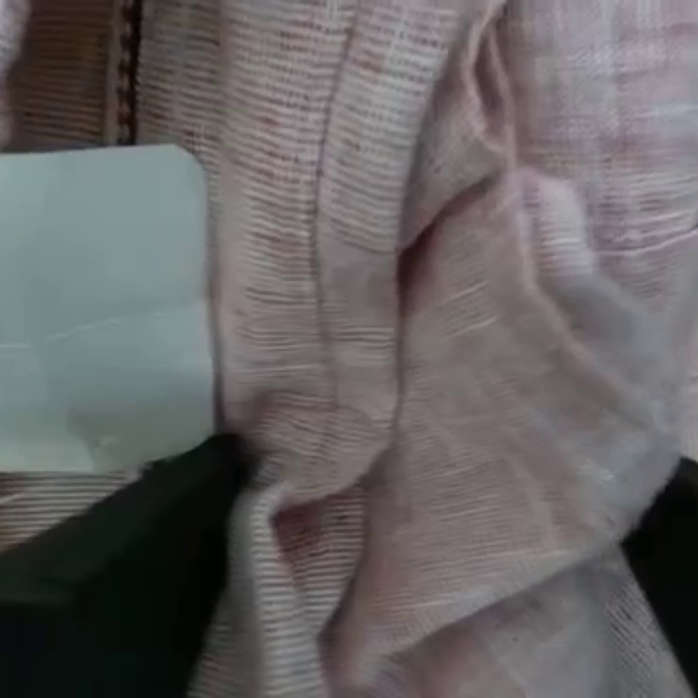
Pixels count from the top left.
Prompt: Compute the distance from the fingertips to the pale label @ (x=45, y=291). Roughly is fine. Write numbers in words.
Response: seven centimetres

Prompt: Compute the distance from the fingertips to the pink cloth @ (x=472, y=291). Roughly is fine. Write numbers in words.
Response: four centimetres

